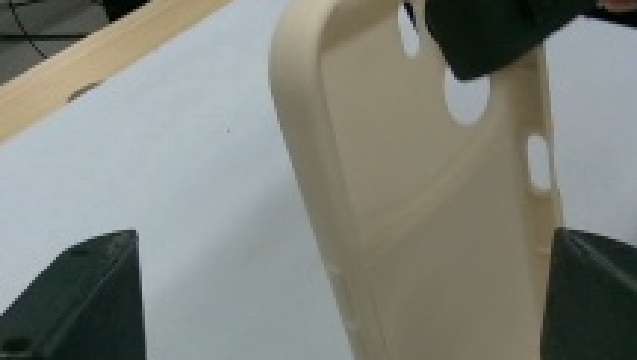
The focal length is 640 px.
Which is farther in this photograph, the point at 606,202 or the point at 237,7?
the point at 237,7

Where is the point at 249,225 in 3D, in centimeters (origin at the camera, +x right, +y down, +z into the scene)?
(-3.7, 2.5, 33.8)

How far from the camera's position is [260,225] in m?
0.338

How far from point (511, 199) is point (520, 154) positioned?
0.52 inches

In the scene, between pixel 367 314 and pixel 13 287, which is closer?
pixel 367 314

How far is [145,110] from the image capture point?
423 mm

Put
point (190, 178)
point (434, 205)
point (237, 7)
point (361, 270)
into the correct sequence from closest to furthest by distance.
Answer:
1. point (361, 270)
2. point (434, 205)
3. point (190, 178)
4. point (237, 7)

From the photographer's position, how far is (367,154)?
5.71 inches

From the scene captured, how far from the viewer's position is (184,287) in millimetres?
306

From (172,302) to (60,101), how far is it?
0.795 feet

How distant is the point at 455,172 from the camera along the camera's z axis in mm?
170

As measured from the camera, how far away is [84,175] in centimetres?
37.4

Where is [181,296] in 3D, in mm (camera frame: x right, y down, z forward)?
(-66, 56, 303)

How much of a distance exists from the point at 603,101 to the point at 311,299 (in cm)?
23.6

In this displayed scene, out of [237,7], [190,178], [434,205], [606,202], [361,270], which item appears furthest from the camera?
[237,7]

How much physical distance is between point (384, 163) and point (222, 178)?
0.230 meters

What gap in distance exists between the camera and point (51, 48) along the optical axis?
1.833 metres

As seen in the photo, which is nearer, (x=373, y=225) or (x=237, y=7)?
(x=373, y=225)

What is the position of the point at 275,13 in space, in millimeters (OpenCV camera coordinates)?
(-35, -131, 515)

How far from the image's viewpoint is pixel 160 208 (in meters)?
0.351

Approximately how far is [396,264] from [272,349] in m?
0.139

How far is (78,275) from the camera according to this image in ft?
0.278

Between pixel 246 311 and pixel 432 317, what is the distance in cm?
14.2
